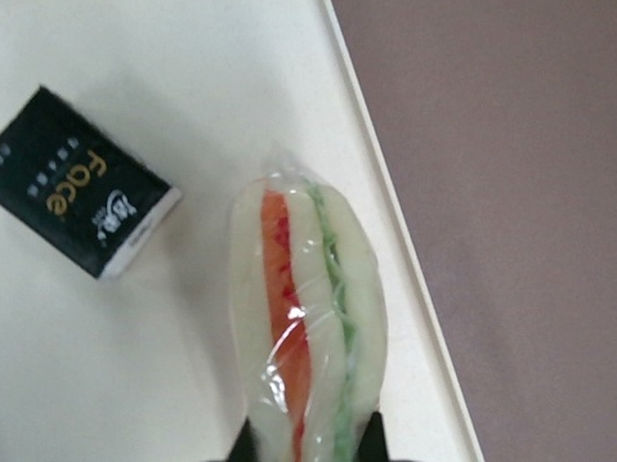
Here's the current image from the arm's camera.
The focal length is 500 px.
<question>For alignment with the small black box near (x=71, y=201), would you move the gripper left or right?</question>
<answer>left</answer>
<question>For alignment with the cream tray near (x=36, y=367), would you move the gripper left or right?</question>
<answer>left</answer>
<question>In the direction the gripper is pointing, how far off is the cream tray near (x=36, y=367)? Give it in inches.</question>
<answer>3 in</answer>
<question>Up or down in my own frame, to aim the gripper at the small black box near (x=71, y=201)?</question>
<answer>up</answer>
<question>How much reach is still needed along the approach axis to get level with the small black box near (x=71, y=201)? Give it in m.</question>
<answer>0.07 m</answer>
